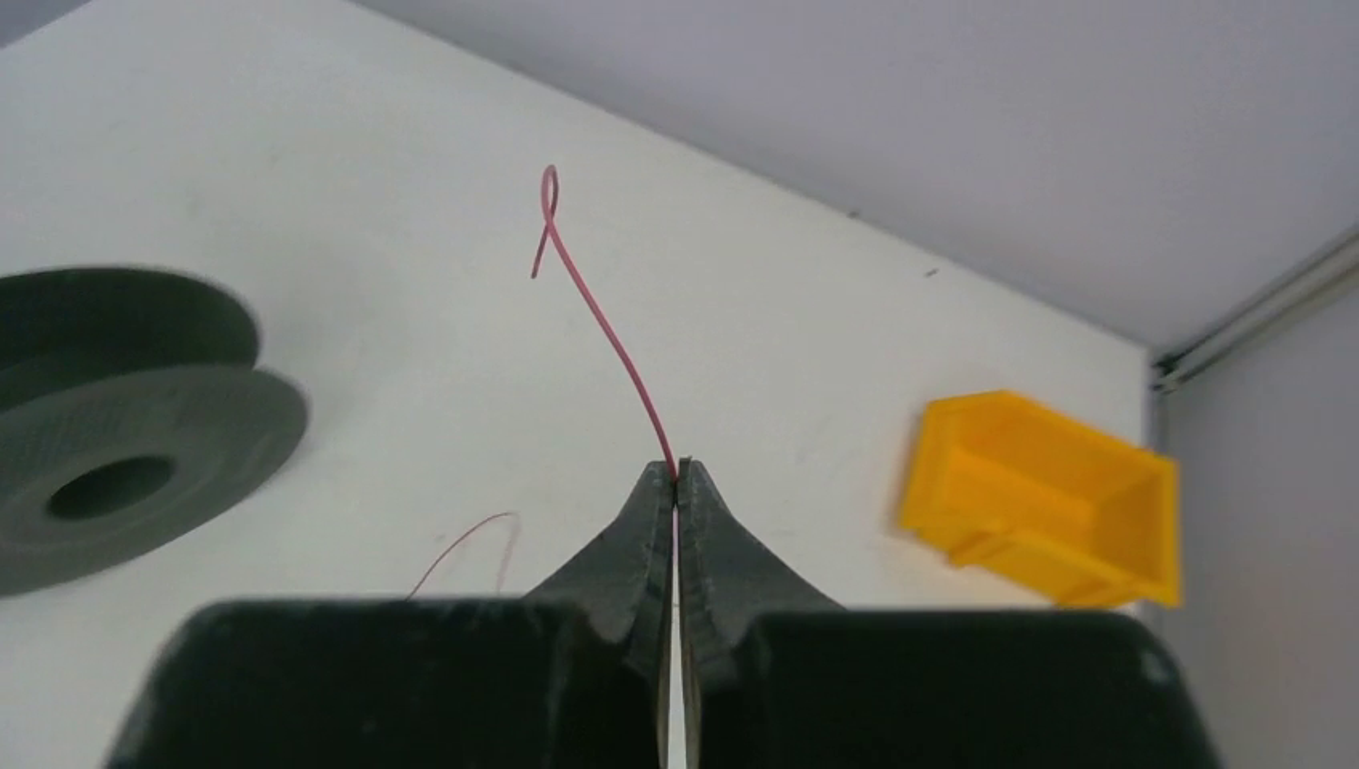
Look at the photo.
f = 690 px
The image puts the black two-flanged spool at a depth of 0.34 m.
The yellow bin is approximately 0.13 m in width.
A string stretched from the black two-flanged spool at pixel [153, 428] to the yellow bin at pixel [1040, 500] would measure 0.61 m.
